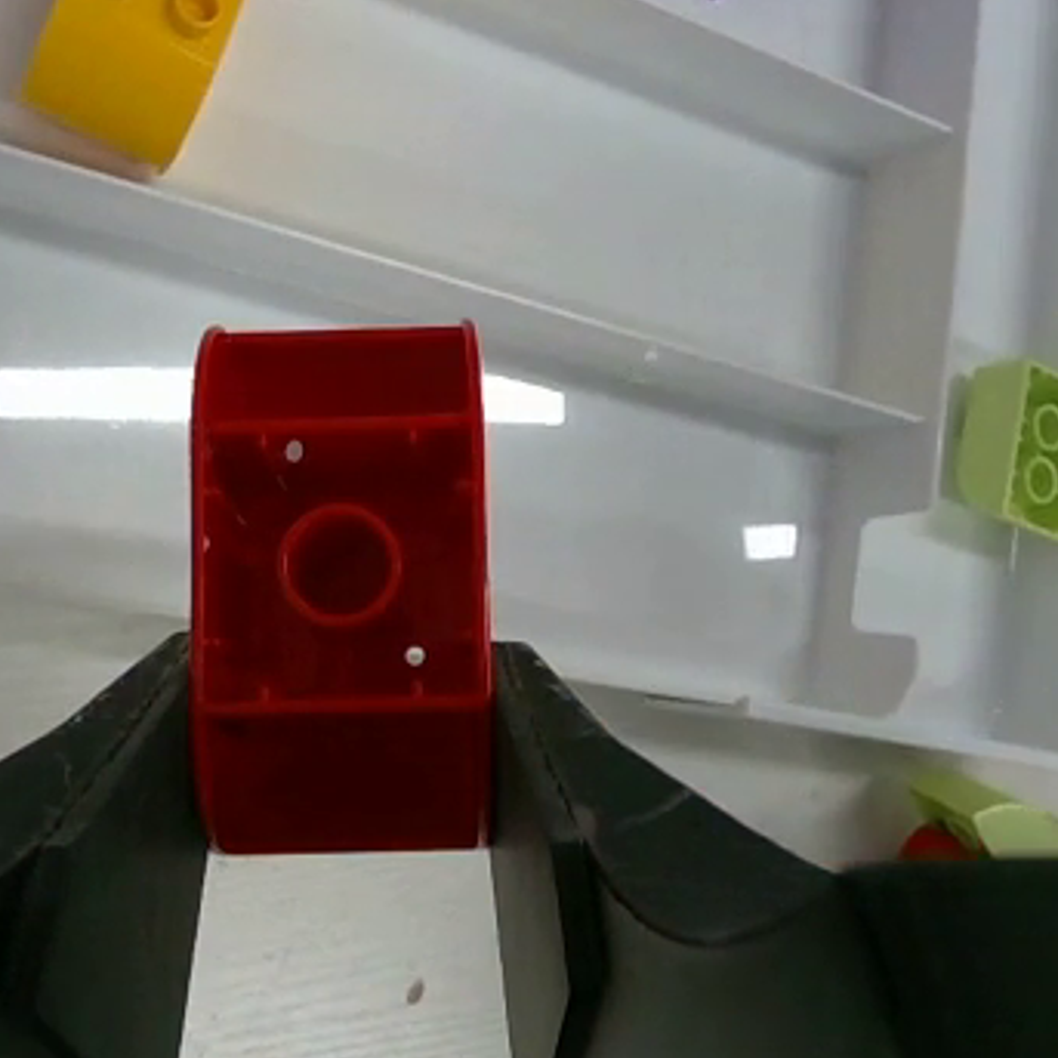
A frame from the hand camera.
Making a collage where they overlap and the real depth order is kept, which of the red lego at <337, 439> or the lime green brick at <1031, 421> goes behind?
the lime green brick
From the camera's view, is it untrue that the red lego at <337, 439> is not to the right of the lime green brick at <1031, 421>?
no
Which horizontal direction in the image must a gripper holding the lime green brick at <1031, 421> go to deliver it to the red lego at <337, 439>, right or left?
left
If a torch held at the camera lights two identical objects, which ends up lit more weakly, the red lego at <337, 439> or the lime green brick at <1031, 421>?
the lime green brick
